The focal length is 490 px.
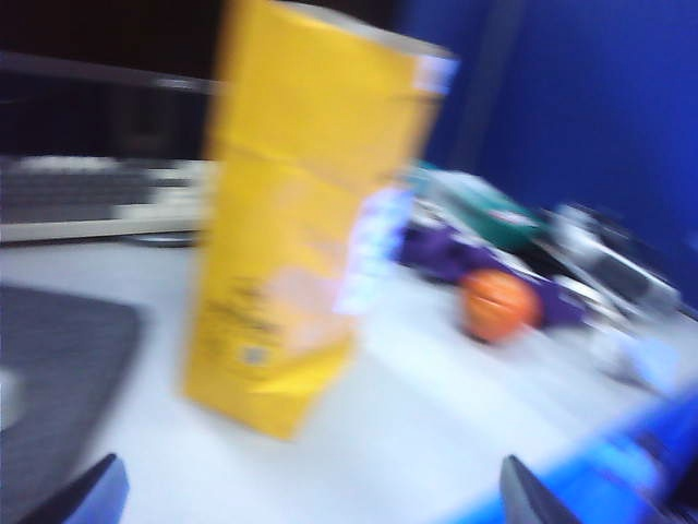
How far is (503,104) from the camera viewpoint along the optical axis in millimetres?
1001

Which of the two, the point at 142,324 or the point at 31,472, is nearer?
the point at 31,472

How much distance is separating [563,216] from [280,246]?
58.0cm

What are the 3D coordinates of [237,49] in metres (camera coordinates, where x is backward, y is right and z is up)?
(-0.263, -0.064, 0.113)

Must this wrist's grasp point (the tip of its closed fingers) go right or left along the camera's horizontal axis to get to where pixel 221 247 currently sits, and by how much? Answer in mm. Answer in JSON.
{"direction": "left", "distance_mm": 76}

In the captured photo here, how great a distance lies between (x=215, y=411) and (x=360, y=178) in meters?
0.21

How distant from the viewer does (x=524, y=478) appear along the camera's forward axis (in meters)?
0.09

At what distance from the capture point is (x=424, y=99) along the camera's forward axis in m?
0.26

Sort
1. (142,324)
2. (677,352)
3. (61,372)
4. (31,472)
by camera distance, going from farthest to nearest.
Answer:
(677,352), (142,324), (61,372), (31,472)

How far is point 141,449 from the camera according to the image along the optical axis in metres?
0.33

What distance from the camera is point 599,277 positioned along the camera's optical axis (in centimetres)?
68.3

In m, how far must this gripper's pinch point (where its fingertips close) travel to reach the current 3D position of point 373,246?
0.21

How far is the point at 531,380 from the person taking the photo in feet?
1.67

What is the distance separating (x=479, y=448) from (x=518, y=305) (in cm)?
17.2

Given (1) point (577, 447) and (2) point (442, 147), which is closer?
(1) point (577, 447)

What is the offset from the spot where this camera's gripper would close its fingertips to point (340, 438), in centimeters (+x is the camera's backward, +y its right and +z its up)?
(-28.2, -0.4, -9.5)

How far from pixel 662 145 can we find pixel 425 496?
0.72 meters

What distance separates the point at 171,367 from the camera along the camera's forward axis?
1.306 ft

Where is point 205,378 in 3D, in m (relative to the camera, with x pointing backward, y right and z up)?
(-0.356, -0.109, -0.082)

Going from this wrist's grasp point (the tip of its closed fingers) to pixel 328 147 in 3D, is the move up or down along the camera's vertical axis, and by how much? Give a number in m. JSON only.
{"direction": "up", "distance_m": 0.101}

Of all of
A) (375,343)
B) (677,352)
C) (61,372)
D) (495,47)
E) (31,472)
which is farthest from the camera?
(495,47)

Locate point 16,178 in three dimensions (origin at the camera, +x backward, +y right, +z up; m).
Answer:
(-0.517, -0.355, 0.088)

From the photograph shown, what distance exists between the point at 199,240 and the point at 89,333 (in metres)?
0.22

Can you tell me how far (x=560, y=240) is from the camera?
0.69 metres

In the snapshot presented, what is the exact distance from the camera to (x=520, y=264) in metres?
0.64

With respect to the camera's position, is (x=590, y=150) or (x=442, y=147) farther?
(x=442, y=147)

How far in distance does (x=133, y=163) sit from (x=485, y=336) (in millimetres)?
469
